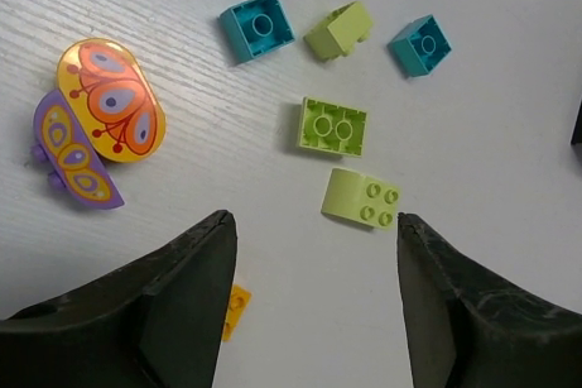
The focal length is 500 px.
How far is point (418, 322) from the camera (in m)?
0.109
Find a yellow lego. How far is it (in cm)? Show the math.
Pixel: (239, 305)
Endpoints: (231, 336), (242, 289)
Apparent span = √((242 − 231)² + (336 − 289)²) = 48 px
Physical span ≈ 2.8 cm
Distance = focal length × physical span ÷ apparent span = 500 × 2.8 ÷ 48 = 29.2 cm
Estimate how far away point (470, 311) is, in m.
0.075
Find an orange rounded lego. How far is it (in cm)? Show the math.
Pixel: (107, 92)
Endpoints: (80, 42), (143, 157)
Apparent span = √((143 − 80)² + (157 − 42)²) = 131 px
Physical span ≈ 6.2 cm
Distance = focal length × physical span ÷ apparent span = 500 × 6.2 ÷ 131 = 23.7 cm
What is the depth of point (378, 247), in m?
0.369
